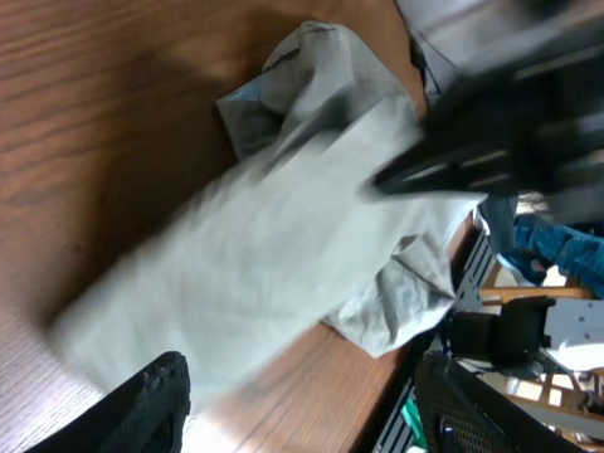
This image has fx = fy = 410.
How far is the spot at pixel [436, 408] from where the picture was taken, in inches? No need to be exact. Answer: 3 in, roughly.
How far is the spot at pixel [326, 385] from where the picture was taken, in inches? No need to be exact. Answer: 17 in, roughly.
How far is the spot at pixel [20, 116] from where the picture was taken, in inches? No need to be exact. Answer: 10 in, roughly.
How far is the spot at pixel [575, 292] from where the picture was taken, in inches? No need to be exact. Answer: 67 in, roughly.
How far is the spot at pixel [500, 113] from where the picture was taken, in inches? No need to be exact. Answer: 7 in, roughly.
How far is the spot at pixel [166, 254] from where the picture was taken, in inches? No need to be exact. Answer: 9 in, roughly.
